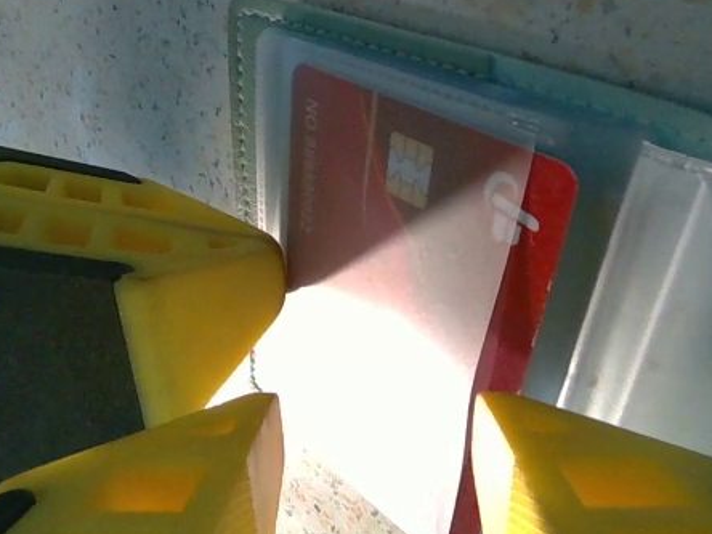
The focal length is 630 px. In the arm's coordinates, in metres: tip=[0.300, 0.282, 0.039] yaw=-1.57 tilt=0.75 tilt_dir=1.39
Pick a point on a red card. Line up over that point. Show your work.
Red card: at (427, 223)
Spot straight below the gripper: (455, 364)
Gap right in the image ≈ -0.006 m
Gap up in the image ≈ 0.025 m
Image right, in the arm's axes = (cos(yaw), sin(yaw)) = (cos(-1.57), sin(-1.57)) = (0.001, -1.000)
Image up, in the arm's axes = (-sin(yaw), cos(yaw)) = (1.000, 0.001)
Move = gap right * image right + gap up * image up = -0.006 * (0.001, -1.000) + 0.025 * (1.000, 0.001) = (0.025, 0.006) m
Goal = tip + move = (0.300, 0.282) + (0.025, 0.006) = (0.325, 0.288) m
Distance to move = sqrt(0.025^2 + 0.006^2) = 0.026 m
Lined up already (within 0.02 m)? 0.026 >= 0.02, so no
